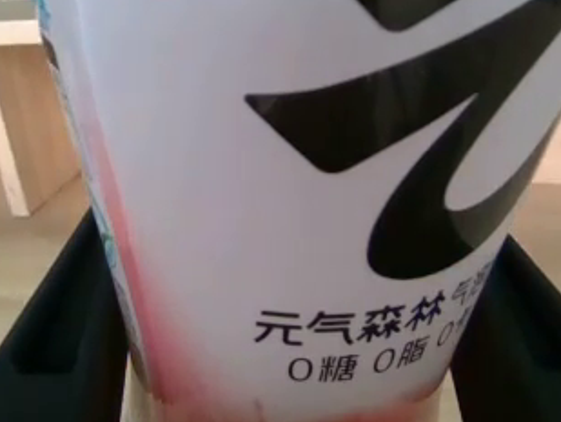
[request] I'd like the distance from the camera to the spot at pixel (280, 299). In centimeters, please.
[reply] 7
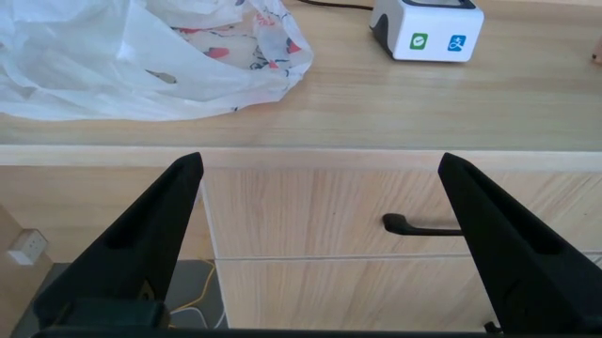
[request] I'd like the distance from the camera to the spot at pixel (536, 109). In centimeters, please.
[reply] 29
